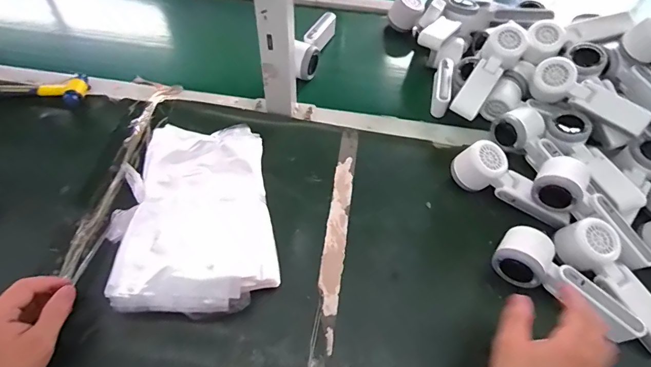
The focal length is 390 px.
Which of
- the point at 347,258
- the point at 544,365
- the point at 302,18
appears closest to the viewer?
the point at 544,365

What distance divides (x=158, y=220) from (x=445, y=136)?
1.432 ft

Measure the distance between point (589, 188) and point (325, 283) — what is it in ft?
1.194

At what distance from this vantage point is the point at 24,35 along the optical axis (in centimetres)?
183.3

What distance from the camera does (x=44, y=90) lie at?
2.018ft

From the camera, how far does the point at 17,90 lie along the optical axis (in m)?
0.615

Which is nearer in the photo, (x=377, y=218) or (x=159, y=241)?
(x=159, y=241)

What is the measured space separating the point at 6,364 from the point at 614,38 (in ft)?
2.905

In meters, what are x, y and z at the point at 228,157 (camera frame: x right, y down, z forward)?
(-0.127, -0.034, 0.508)

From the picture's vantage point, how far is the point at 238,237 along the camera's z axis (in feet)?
1.501

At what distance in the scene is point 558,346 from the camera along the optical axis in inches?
13.33

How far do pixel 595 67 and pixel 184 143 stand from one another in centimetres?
61.4

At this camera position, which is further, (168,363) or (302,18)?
(302,18)

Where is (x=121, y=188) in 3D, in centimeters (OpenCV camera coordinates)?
(-27.6, 0.7, 52.7)

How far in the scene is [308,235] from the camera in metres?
0.512

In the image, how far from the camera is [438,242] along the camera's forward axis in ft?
1.720

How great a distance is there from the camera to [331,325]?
1.487 ft

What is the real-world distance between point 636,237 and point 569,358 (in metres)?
0.254

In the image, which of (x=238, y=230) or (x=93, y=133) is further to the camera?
(x=93, y=133)

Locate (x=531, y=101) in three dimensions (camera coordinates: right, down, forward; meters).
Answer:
(0.322, -0.128, 0.609)

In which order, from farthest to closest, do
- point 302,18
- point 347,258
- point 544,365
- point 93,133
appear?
point 302,18
point 93,133
point 347,258
point 544,365

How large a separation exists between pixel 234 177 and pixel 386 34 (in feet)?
1.550

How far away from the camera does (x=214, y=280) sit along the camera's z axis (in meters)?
0.426
